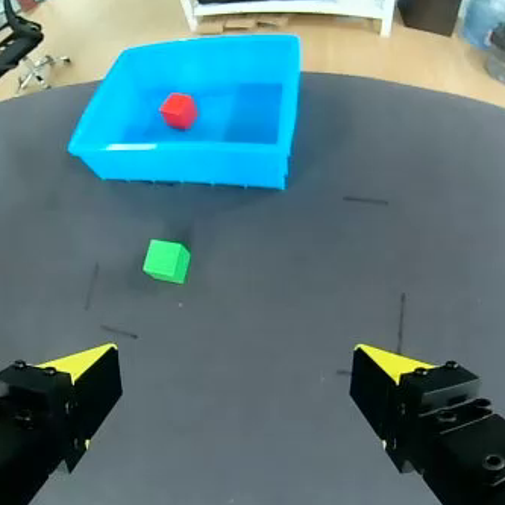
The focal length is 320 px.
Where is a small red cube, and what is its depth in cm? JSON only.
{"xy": [178, 109], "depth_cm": 33.5}
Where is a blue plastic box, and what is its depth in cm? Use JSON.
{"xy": [241, 79], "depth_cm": 36.5}
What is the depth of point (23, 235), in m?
0.351
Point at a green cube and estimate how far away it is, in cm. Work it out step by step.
Pixel: (167, 258)
Edge pixels: (146, 256), (187, 266)
Size in pixels = sqrt((187 - 146)^2 + (266 - 256)^2) = 42 px
Actual size: about 3.8 cm
Distance from the camera = focal length * actual size / size in pixels = 320 * 3.8 / 42 = 29.0 cm
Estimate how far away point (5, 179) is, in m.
0.398
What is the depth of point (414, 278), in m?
0.262
